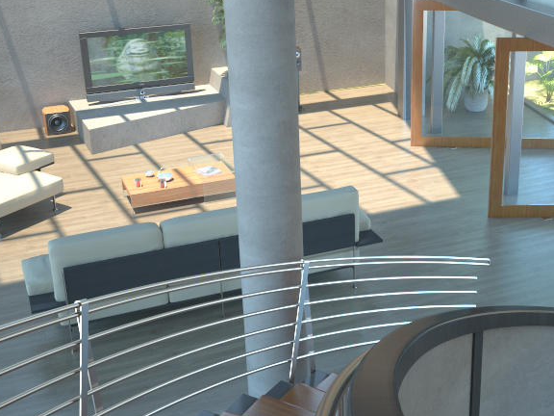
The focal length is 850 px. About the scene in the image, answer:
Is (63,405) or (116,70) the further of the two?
(116,70)

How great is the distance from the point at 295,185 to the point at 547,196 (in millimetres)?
4956

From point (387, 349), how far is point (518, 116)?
678cm

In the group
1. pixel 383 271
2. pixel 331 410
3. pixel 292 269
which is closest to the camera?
pixel 331 410

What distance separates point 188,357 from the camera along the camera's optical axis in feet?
22.8

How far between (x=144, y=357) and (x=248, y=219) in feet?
8.17

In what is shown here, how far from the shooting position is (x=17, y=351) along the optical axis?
23.6 feet

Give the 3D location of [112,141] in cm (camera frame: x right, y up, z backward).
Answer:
(-221, 91, -1172)

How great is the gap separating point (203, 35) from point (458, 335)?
10.4m

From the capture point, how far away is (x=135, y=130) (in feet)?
38.9

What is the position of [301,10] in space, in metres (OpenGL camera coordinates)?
(0.39, 3.15, -13.48)

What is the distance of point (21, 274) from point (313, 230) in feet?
9.63

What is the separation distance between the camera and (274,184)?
4818mm

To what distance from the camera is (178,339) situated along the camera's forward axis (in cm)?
721

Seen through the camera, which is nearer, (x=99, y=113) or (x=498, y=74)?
(x=498, y=74)

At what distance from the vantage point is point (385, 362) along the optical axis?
2149 millimetres

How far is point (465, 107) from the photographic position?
11067mm

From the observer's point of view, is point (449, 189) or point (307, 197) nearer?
point (307, 197)

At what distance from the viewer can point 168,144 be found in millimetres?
11869

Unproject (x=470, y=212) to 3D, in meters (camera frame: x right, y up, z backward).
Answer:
(2.14, -0.05, -9.29)

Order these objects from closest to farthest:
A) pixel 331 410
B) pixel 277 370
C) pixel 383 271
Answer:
pixel 331 410 < pixel 277 370 < pixel 383 271

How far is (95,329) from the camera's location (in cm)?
743

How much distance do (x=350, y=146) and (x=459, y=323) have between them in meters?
8.18
